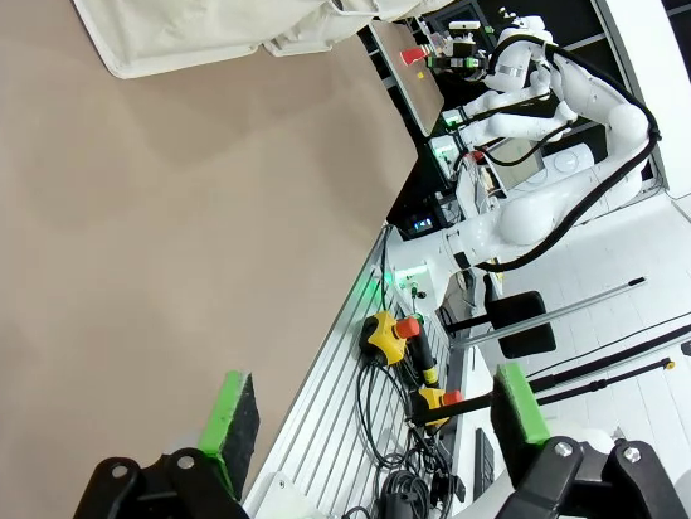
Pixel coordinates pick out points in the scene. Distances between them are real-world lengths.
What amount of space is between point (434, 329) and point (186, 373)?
39.00 inches

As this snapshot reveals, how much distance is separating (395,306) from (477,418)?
43.0cm

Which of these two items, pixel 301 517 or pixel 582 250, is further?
pixel 582 250

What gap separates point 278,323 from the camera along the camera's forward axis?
418 mm

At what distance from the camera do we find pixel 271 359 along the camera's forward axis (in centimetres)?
38.9

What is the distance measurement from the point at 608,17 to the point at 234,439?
13.674 feet

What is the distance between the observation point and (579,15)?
123.79 inches

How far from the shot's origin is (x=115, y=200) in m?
0.30

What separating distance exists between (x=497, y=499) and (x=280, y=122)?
484 mm

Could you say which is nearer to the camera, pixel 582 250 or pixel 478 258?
pixel 478 258

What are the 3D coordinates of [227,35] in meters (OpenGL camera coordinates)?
(-0.117, 0.215, -0.396)

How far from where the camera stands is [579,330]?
287.2 centimetres

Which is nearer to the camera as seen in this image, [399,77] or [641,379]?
[399,77]

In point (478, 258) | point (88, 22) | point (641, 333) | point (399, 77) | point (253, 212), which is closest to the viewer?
point (88, 22)

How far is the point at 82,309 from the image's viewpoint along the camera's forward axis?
24.8 centimetres

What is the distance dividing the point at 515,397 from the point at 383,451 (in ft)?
2.36

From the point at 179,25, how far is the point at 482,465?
115.2 cm

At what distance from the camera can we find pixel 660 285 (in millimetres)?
2744

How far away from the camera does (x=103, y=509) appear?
0.258ft

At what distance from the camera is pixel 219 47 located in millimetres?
437

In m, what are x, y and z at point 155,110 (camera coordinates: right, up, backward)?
(-0.168, 0.130, -0.362)

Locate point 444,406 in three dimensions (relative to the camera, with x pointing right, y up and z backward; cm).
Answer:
(20.0, -29.8, -87.9)

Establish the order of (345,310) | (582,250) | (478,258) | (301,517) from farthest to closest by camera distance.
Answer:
(582,250), (478,258), (345,310), (301,517)
